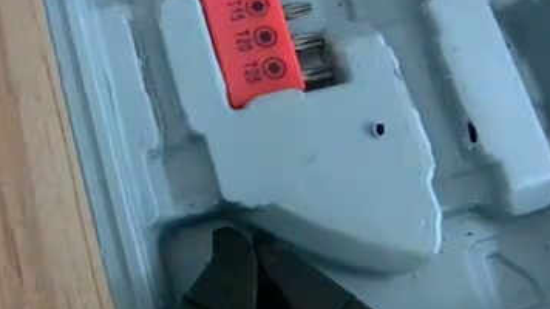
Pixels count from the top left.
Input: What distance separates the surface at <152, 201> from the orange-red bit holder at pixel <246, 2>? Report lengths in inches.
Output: 2.1 in
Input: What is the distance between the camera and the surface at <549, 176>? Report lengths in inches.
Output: 4.7 in
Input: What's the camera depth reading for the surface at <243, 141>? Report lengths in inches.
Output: 4.3 in
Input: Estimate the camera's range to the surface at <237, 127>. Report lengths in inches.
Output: 4.4 in
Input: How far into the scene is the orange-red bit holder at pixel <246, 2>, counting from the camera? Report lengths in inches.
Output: 4.7 in
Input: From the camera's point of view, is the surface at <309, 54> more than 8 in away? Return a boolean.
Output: false
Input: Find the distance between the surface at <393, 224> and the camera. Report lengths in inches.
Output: 4.3 in
